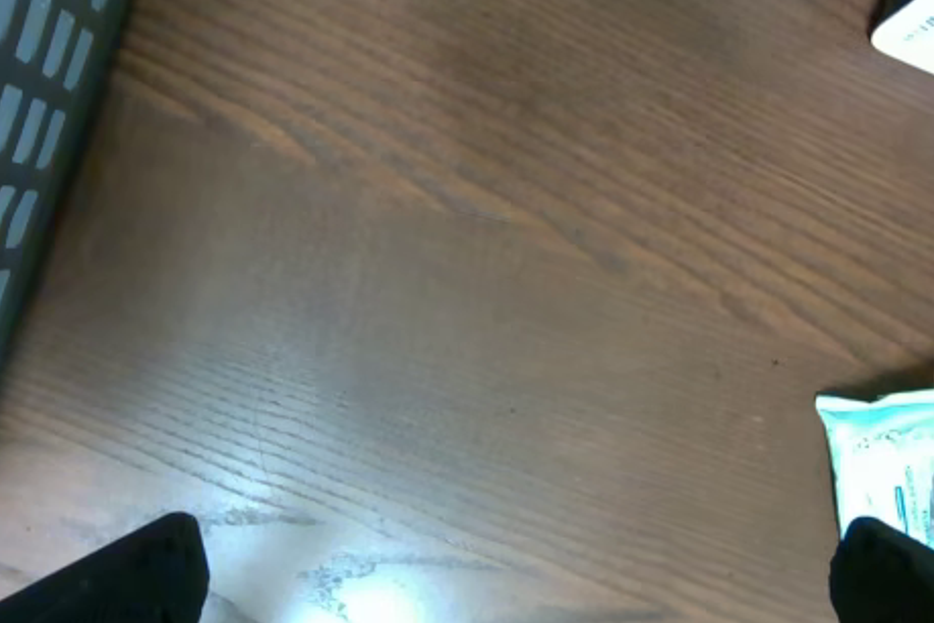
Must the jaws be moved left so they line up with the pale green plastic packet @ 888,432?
Nope.
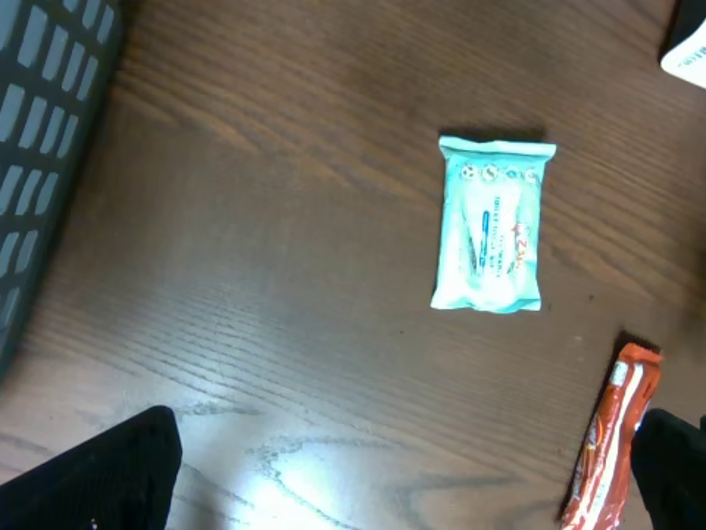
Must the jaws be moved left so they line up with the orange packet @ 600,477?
Nope.
